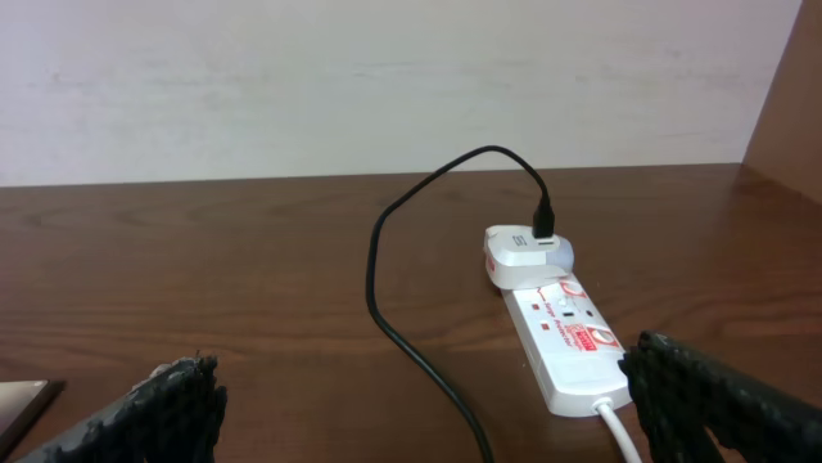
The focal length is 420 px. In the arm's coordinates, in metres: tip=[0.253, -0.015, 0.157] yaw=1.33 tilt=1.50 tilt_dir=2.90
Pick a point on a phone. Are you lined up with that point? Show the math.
Phone: at (27, 396)
Spot straight below the gripper: below the image
Gap right in the image ≈ -0.253 m
Gap up in the image ≈ 0.120 m
Image right, in the arm's axes = (cos(yaw), sin(yaw)) = (cos(1.33), sin(1.33)) = (0.238, 0.971)
Image up, in the arm's axes = (-sin(yaw), cos(yaw)) = (-0.971, 0.238)
Move = gap right × image right + gap up × image up = -0.253 × (0.238, 0.971) + 0.120 × (-0.971, 0.238) = (-0.177, -0.217) m
Target = tip + move = (0.253, -0.015) + (-0.177, -0.217) = (0.076, -0.232) m
Length of the move = √((-0.177)² + (-0.217)²) = 0.280 m
Lined up (within 0.02 m)? 0.280 ≥ 0.02, so no
